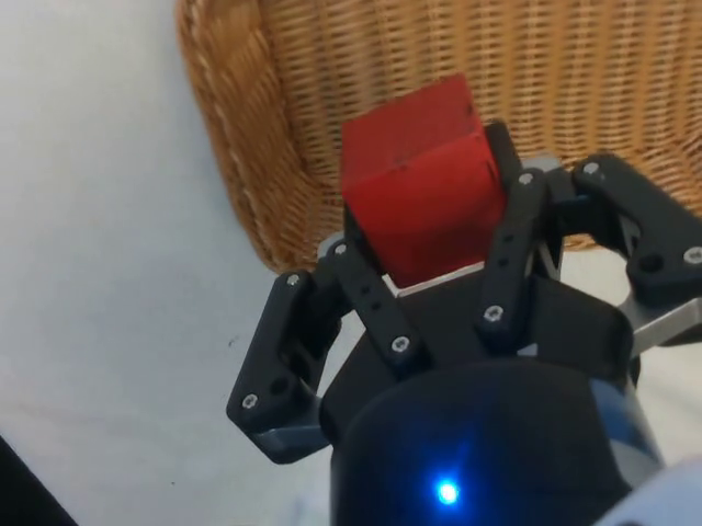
Estimate the depth separation of point 600,260 relative to point 490,71. I need it in mm. Roughly is fine.
104 mm
Quick one: point 416,32 or point 150,399, which is farther out from the camera?
Point 150,399
How far into the scene is point 446,38, counting from the camera, in mm? Roughly is fine.
352 mm
Checking: how far is point 576,263 from my camera right now, in mm? Roughly is fine.
469 mm
I'd like the distance from the camera to point 554,151. I need it in mm. Roughly is fine.
398 mm
How far does point 600,260 sit from point 490,71, in mm? Roughly is fine.
174 mm
Judging from the image, how far is point 554,151 from point 150,399, in mm? Roughly is fine.
374 mm
